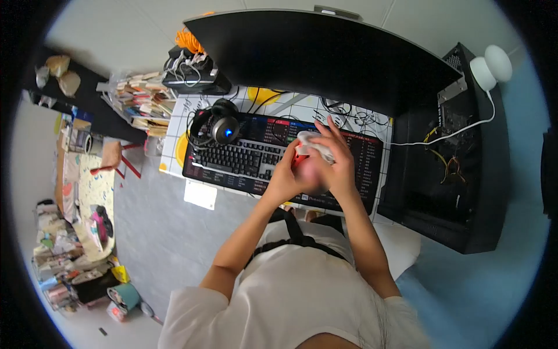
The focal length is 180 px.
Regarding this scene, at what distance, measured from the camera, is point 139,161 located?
5.547 ft

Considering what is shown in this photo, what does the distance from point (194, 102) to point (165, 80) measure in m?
0.180

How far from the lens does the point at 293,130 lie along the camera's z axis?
621mm

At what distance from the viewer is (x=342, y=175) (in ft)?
0.956

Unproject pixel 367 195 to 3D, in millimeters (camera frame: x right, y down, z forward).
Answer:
(288, 78, 591)

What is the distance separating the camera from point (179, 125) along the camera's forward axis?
68.4cm

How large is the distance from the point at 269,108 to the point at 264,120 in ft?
0.166

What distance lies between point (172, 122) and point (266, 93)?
1.546 feet

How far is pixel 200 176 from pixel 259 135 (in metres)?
0.293

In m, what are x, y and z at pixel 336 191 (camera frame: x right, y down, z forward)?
(0.089, 0.032, 0.308)

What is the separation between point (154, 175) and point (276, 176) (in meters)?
1.927

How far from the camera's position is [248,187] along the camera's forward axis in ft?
2.100

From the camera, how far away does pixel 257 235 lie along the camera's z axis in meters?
0.351

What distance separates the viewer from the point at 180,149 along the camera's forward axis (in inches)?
26.66

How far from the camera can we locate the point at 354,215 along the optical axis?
313 mm

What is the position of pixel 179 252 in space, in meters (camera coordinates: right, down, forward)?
(-1.298, 0.949, 1.743)

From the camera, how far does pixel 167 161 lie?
0.695 metres

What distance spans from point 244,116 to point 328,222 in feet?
1.756
